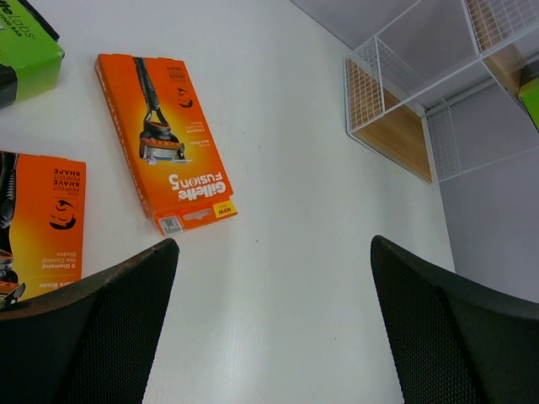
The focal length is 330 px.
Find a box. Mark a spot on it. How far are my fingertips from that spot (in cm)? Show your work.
Where the fingertips would meet: pixel (270, 244), depth ≈ 14.9 cm
Box: pixel (184, 189), depth ≈ 34.9 cm
Ahead = object depth − fingertip depth = 34.9 − 14.9 = 20.0 cm
Right of the fingertips ≈ -9.4 cm
Down from the fingertips ≈ -3.3 cm
Distance = √(ahead² + right² + down²) = √(20.0² + (-9.4)² + (-3.3)²) = 22.3 cm
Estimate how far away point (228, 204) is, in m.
0.384
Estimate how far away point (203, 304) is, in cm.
35.0
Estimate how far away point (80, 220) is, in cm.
27.7
